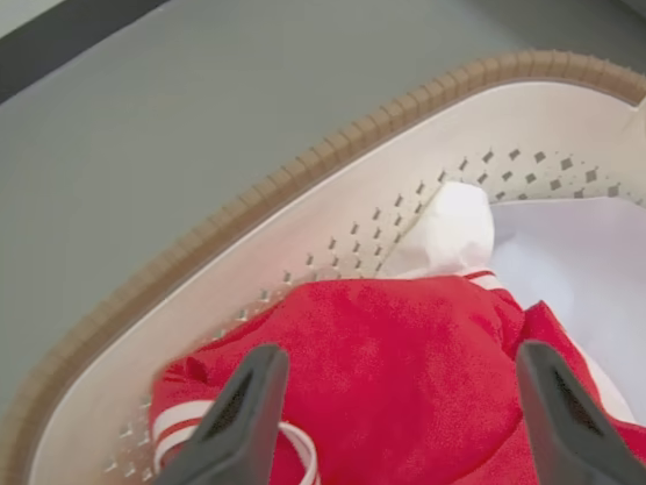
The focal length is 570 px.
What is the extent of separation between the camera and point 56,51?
1.431 feet

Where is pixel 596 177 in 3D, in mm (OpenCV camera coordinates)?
(129, -31, 259)

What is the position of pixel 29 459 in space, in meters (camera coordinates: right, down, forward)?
(-0.093, 0.069, 0.182)

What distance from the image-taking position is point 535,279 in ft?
0.936

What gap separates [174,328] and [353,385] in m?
0.072

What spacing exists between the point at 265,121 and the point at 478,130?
200 millimetres

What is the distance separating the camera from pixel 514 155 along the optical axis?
0.887ft

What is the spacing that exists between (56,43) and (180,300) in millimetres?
297

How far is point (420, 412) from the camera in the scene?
0.206m

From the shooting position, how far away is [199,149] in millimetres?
414

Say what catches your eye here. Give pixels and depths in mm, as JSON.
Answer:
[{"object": "red clothing", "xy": [399, 432], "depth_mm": 204}]

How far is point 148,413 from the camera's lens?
22.5 cm

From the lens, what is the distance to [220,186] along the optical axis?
1.307ft

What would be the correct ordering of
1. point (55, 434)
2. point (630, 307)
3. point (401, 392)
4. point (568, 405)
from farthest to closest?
point (630, 307)
point (401, 392)
point (55, 434)
point (568, 405)

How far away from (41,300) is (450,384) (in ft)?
0.894

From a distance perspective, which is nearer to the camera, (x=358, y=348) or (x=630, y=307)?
(x=358, y=348)

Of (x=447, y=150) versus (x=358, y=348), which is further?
(x=447, y=150)

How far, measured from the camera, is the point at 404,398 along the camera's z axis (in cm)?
21.1
